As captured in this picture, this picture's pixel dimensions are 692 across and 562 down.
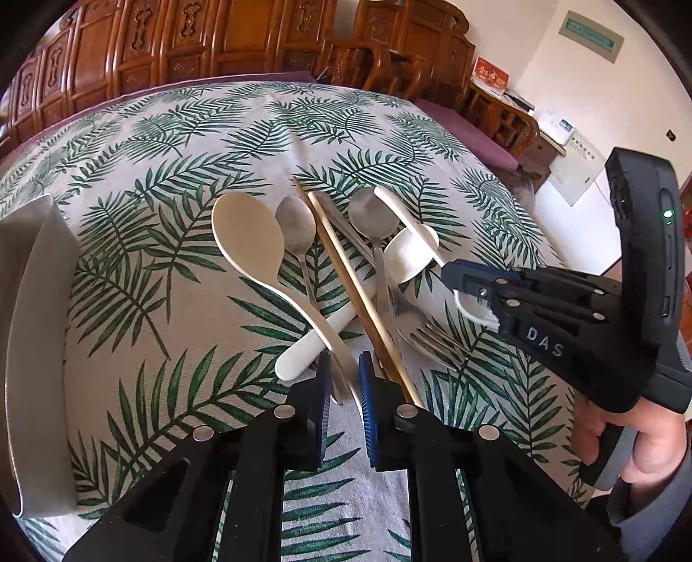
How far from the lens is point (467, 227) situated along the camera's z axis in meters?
0.25

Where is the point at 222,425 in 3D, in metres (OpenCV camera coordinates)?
(-0.061, 0.065, 0.110)

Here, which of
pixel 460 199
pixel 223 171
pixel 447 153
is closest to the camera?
pixel 223 171

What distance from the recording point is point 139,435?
0.298 ft

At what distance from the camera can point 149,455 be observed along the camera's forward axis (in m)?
0.09

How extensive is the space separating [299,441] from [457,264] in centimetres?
14.4

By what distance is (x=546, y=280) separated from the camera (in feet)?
0.45

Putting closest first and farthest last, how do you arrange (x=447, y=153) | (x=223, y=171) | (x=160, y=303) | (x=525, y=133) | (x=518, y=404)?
(x=160, y=303) → (x=518, y=404) → (x=223, y=171) → (x=447, y=153) → (x=525, y=133)

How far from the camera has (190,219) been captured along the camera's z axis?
169 millimetres

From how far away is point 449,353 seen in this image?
0.17 m

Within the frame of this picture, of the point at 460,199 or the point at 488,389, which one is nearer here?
the point at 488,389

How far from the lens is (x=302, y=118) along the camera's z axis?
302 millimetres

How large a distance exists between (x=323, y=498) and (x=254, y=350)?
0.285ft

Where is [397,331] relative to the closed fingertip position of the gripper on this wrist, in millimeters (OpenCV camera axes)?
(33, -11, 34)

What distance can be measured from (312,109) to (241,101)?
11.3cm

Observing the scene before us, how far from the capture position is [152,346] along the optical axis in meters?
0.12

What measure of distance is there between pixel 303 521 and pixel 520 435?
0.16m

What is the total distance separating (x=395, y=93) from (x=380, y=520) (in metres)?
0.91

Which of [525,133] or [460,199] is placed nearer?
[460,199]

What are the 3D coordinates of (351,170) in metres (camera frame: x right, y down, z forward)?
(0.006, -0.125, 0.250)

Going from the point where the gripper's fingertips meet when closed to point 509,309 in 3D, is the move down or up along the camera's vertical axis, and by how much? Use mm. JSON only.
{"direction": "up", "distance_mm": 28}

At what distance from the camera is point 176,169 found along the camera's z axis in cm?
19.4

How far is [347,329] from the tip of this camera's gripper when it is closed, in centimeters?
3.0

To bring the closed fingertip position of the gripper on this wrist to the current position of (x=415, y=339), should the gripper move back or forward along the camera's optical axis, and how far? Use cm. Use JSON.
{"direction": "forward", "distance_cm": 3.4}

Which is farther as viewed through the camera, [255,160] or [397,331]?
[255,160]

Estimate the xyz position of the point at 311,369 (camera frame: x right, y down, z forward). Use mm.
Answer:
(-18, 41, 138)

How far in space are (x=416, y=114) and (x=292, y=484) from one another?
618 millimetres
